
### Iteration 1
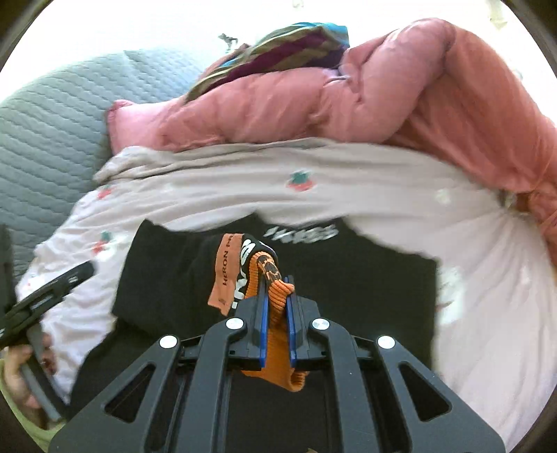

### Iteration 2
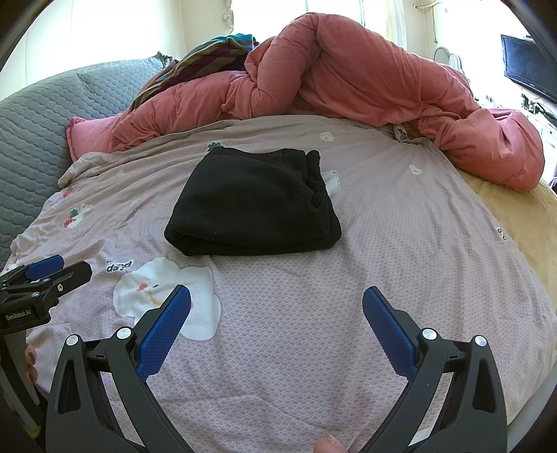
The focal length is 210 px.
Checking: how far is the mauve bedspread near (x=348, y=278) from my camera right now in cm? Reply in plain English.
Judging by eye, the mauve bedspread near (x=348, y=278) is 19.6 cm from the camera.
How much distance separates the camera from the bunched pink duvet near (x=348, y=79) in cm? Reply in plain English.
From where the picture was taken, the bunched pink duvet near (x=348, y=79) is about 44.6 cm away.
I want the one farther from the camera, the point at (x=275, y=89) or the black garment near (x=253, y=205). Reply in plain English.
Of the point at (x=275, y=89) and the black garment near (x=253, y=205), the one with the larger depth is the point at (x=275, y=89).
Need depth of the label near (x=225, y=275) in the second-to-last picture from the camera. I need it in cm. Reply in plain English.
Along the camera's viewing axis, the label near (x=225, y=275) in the second-to-last picture is 16.3 cm out.
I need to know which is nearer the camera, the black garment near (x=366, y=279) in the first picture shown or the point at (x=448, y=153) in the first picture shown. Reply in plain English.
Of the black garment near (x=366, y=279) in the first picture shown and the point at (x=448, y=153) in the first picture shown, nearest the camera position is the black garment near (x=366, y=279) in the first picture shown.
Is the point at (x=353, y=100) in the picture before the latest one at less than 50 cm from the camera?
Yes.
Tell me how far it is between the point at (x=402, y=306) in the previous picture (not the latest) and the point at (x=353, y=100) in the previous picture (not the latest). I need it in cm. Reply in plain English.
A straight line from the point at (x=402, y=306) in the previous picture (not the latest) to the point at (x=353, y=100) in the previous picture (not the latest) would be 39.6 cm long.
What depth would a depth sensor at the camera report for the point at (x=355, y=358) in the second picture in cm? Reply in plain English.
The point at (x=355, y=358) in the second picture lies at roughly 13.3 cm from the camera.
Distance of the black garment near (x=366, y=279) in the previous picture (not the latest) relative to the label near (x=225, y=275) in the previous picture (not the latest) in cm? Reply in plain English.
The straight-line distance between the label near (x=225, y=275) in the previous picture (not the latest) and the black garment near (x=366, y=279) in the previous picture (not the latest) is 16.4 cm.
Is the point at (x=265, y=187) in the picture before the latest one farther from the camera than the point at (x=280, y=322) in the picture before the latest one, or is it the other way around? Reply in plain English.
When the point at (x=265, y=187) in the picture before the latest one and the point at (x=280, y=322) in the picture before the latest one are compared by camera distance, the farther is the point at (x=265, y=187) in the picture before the latest one.
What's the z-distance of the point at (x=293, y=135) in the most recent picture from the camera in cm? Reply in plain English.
From the lens, the point at (x=293, y=135) in the most recent picture is about 51.2 cm away.
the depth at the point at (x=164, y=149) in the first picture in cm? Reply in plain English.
The range from the camera to the point at (x=164, y=149) in the first picture is 53.7 cm.
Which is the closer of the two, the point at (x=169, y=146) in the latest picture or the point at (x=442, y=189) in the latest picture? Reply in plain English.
Between the point at (x=169, y=146) in the latest picture and the point at (x=442, y=189) in the latest picture, the one closer to the camera is the point at (x=442, y=189) in the latest picture.
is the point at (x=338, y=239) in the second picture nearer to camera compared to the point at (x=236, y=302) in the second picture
No.
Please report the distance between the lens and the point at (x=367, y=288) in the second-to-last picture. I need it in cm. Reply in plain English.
From where the picture was taken, the point at (x=367, y=288) in the second-to-last picture is about 22.4 cm away.
